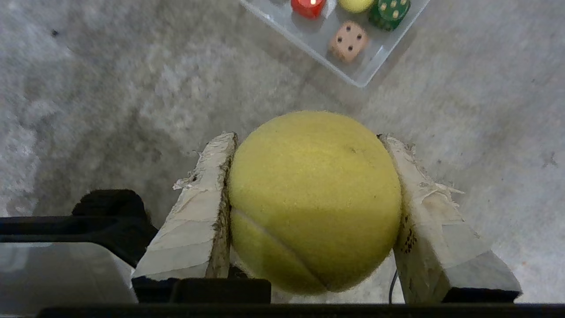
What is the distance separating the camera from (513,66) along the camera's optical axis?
0.48 meters

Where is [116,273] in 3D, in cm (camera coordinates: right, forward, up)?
(-17.9, 30.2, -12.1)

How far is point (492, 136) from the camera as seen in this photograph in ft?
1.65

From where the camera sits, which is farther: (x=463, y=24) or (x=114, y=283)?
(x=463, y=24)

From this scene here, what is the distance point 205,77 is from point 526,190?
2.049 ft

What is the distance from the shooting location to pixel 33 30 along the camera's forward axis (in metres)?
0.51

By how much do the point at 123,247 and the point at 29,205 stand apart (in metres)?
0.42

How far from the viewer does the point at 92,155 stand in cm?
54.0

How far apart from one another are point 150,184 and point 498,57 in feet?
2.19

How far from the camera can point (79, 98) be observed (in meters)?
0.53

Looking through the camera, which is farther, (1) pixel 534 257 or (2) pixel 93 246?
(1) pixel 534 257

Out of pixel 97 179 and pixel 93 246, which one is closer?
pixel 93 246

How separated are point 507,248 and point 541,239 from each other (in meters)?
0.07

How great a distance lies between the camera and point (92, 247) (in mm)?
298

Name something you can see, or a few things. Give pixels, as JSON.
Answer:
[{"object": "clear box", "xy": [369, 66]}]

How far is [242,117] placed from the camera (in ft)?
1.69

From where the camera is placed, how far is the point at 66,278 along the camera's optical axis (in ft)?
1.00

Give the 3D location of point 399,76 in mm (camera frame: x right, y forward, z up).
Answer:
(202, 491, 146)
